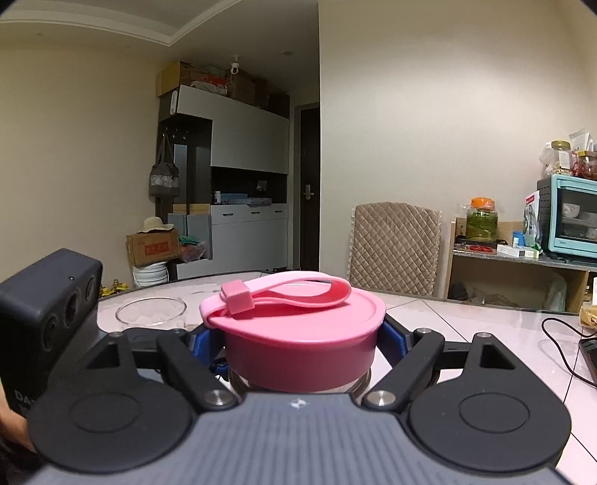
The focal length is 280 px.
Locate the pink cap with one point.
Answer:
(302, 335)

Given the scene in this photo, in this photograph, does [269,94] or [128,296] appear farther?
[269,94]

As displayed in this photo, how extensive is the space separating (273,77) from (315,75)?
1.485 feet

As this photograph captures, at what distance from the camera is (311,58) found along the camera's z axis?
2.12m

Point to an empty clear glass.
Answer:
(150, 313)

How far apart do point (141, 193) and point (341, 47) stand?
192.4cm

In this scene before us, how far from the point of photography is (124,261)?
2.01 metres

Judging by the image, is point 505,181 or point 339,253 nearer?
point 505,181

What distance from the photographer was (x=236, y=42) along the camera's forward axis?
179.4 centimetres

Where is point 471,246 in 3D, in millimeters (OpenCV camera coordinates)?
(625, -20, 870)

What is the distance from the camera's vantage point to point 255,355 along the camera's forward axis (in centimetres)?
10.6

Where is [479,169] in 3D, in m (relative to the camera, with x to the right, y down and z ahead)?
(0.805, -0.367, 1.016)

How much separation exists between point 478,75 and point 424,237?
0.86 m

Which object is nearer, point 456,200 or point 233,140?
point 456,200

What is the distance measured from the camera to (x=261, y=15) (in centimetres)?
143.6

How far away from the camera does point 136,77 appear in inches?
69.24

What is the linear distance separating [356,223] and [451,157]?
1.826 feet

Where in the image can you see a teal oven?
(567, 220)

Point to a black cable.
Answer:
(559, 347)

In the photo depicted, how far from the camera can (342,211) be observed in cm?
144.5

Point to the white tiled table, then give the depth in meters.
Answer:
(513, 335), 0.342 meters

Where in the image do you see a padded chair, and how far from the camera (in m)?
[395, 250], 1.162 m

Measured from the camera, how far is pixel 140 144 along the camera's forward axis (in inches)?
78.05
